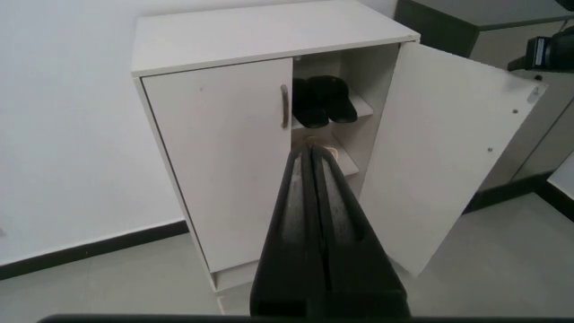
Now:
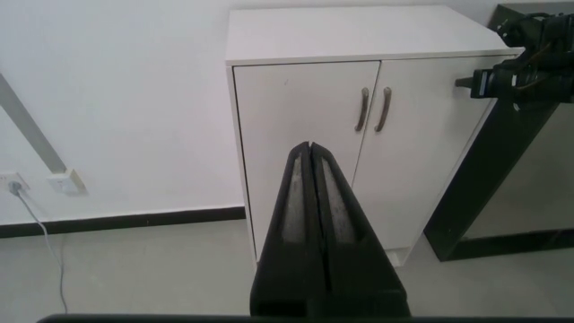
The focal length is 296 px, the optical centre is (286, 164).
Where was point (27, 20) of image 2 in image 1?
out of view
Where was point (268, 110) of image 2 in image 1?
[188, 119]
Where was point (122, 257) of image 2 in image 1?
[61, 297]
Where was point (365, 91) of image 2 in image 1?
[284, 87]
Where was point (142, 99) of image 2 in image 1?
[55, 121]
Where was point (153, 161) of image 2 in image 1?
[82, 187]
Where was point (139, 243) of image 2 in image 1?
[80, 278]
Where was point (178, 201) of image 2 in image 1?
[118, 225]
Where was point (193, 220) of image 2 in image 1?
[139, 242]
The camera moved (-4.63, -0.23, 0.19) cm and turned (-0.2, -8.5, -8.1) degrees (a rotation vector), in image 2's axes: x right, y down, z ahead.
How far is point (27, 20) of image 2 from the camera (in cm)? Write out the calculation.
In image 1: out of view, so can't triangulate
Estimated depth ≈ 63.0 cm
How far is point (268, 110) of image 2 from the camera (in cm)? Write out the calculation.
In image 1: (188, 119)
Lens distortion: small
Without the rotation = (188, 119) rotated by (0.2, 8.5, 8.1) degrees = (242, 110)
Shift in x = 242 − 268 = -26 px
Pixels from centre = 242 − 286 = -44 px
Depth = (focal length × move right − pixels from centre × move ahead) / shift = (296 × (-4.63) − (-44) × 0.19) / (-26) = (-1370.48 − (-8.36)) / (-26) = -1362.12 / (-26) = 52.4 cm
